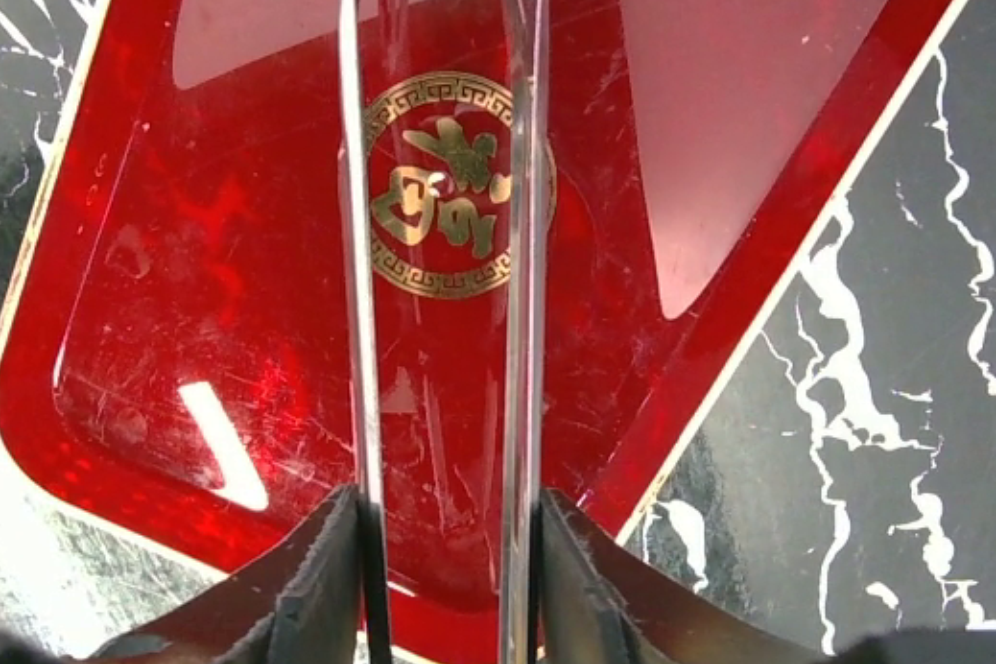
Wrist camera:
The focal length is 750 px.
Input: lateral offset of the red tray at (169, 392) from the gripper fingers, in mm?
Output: Left by 78 mm.
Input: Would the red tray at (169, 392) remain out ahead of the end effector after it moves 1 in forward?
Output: Yes.
